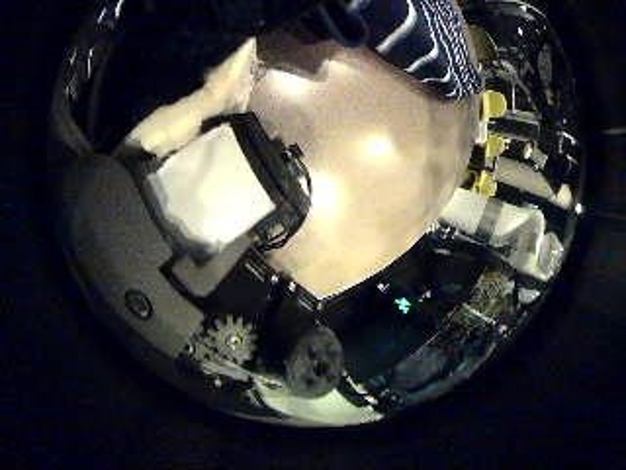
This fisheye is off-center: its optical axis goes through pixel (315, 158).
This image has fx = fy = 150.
Query: Range to the spot at pixel (x=300, y=232)? Report lengths in centimeters. Leave out the unit.
Result: 8.4
Query: distance camera the spot at pixel (x=268, y=67)
Report lengths in centimeters. Leave out the unit.
Result: 6.0
Query: From where the camera stands, is the spot at pixel (x=319, y=44) or the spot at pixel (x=392, y=75) closer?
Result: spot at pixel (x=319, y=44)
Query: What's the camera depth reading for the spot at pixel (x=380, y=249)? Report lengths in centimeters. Leave out the unit.
Result: 12.4
Query: How far do you reckon the spot at pixel (x=300, y=232) is from the spot at pixel (x=380, y=249)? Report lengths in centimeters. Leave out the unit.
Result: 9.6
Query: Camera-to-spot at pixel (x=386, y=63) range? Report lengths in centimeters. Leave out the unit.
Result: 8.4
Query: Quick one: depth of the spot at pixel (x=349, y=222)? Report lengths in centimeters. Leave out the unit.
Result: 9.8
